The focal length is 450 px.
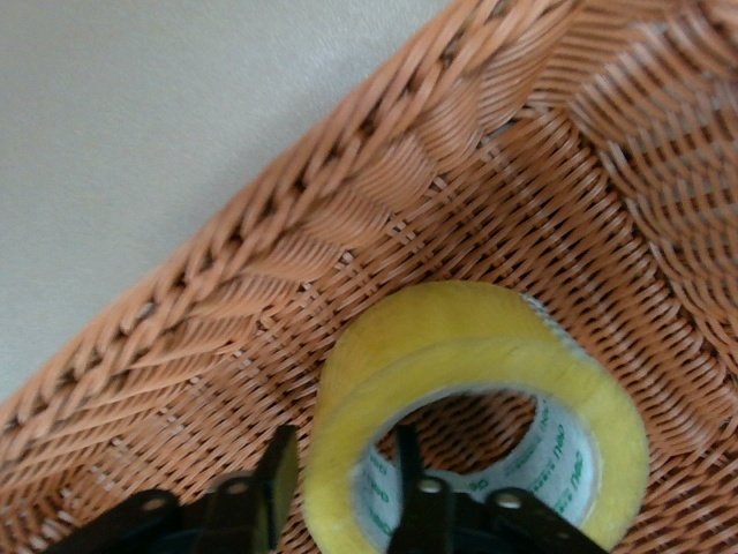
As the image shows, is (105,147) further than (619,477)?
Yes

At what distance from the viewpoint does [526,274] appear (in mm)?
178

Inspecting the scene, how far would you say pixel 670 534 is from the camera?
0.198 metres

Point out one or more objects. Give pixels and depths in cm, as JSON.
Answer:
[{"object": "tape", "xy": [479, 403], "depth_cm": 19.6}]

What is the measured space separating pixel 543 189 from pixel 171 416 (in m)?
0.182

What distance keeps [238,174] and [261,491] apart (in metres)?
0.109

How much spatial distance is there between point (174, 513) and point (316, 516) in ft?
0.160

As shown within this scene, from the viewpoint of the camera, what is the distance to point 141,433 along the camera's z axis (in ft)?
0.650

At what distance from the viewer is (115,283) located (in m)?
0.180

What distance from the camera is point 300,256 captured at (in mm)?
145

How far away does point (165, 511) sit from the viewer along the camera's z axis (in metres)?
0.106

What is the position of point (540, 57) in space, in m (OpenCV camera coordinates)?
(0.046, -0.062, 0.123)

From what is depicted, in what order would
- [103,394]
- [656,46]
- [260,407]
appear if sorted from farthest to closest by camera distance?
1. [260,407]
2. [103,394]
3. [656,46]

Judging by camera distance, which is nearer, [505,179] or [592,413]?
[592,413]

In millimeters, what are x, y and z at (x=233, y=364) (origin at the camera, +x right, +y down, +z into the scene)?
(-59, 35, 188)

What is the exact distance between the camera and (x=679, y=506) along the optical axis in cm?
19.9

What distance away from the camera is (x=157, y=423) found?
196mm

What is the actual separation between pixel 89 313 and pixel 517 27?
18.6 centimetres
